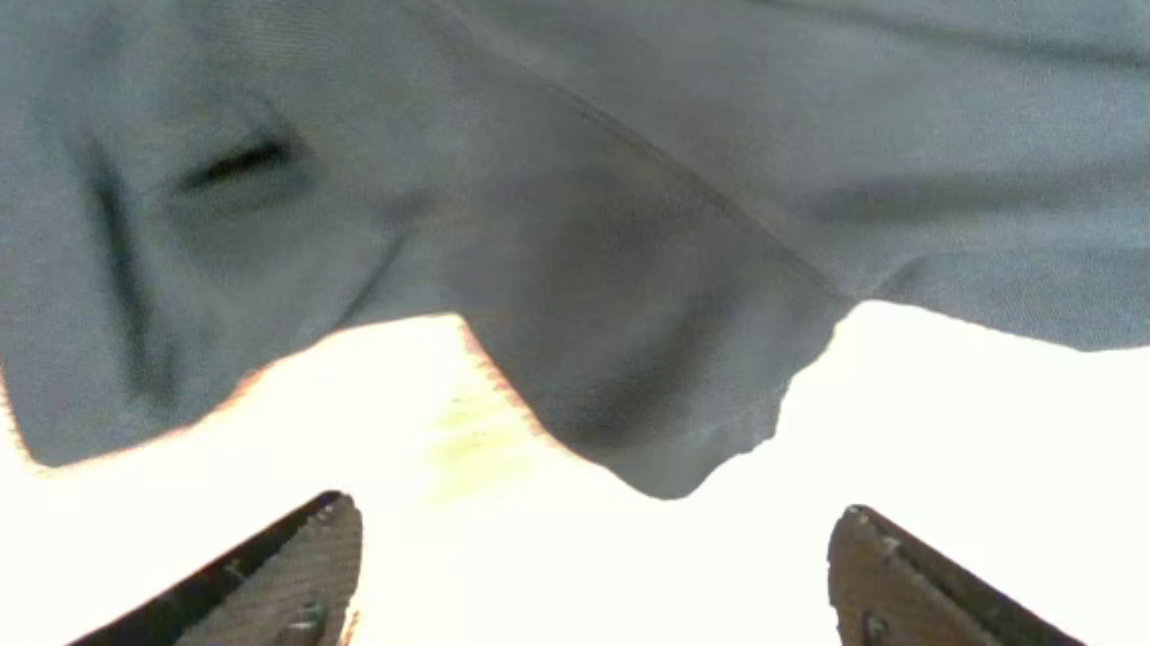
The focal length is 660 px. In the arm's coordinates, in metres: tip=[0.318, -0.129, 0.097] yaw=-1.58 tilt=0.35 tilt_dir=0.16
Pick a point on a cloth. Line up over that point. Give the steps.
Cloth: pixel (634, 142)
Spot straight below the gripper: (617, 371)
Error right in the image ≈ 0.003 m
Error up in the image ≈ 0.067 m
Image right, in the arm's axes = (cos(yaw), sin(yaw)) = (cos(-1.58), sin(-1.58)) = (-0.009, -1.000)
Image up, in the arm's axes = (-sin(yaw), cos(yaw)) = (1.000, -0.009)
Move = error right × image right + error up × image up = 0.003 × (-0.009, -1.000) + 0.067 × (1.000, -0.009) = (0.067, -0.004) m
New position = tip + move = (0.318, -0.129) + (0.067, -0.004) = (0.385, -0.133) m
Length of the move = √(0.067² + (-0.004)²) = 0.067 m
Lined up already (within 0.02 m)? 0.067 ≥ 0.02, so no
